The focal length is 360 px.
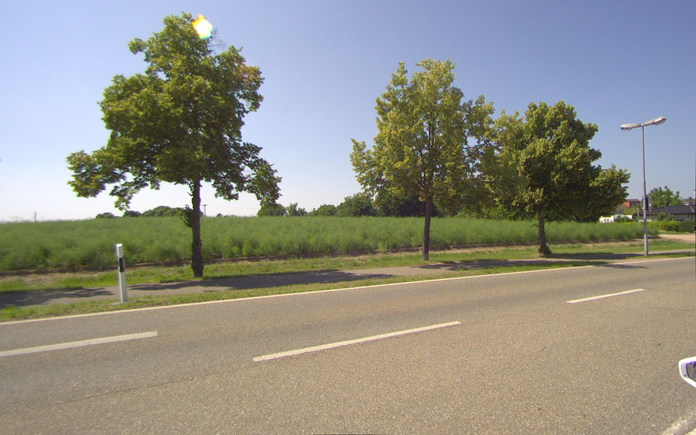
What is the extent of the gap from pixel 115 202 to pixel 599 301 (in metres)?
13.0

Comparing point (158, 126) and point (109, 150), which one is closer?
point (158, 126)

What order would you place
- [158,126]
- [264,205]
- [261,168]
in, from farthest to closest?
[264,205] > [261,168] > [158,126]

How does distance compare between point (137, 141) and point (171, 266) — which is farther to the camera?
point (171, 266)

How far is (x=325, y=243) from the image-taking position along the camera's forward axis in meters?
21.7

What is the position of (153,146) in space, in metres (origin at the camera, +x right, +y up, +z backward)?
(-6.20, 2.23, -11.22)

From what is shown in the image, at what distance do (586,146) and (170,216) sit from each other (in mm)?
41995

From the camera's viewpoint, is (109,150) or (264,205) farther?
(264,205)

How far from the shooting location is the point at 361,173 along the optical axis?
15592 mm

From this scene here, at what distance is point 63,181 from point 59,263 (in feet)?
32.5

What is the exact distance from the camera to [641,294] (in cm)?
745

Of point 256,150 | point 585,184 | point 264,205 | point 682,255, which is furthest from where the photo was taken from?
point 585,184

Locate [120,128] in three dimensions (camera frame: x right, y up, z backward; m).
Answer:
(-7.25, 2.79, -11.27)

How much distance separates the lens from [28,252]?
15.9 m

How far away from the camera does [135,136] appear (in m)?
10.8

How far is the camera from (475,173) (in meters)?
14.8

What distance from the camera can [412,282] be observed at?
8.48 metres

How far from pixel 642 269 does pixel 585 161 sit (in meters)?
10.3

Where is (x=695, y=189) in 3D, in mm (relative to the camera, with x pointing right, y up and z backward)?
(41923, 3622, -43338)

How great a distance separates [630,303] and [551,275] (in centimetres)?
340

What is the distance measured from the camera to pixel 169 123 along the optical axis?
9.78 meters

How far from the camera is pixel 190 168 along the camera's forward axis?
9472 millimetres

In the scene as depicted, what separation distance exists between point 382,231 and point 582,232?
64.6ft
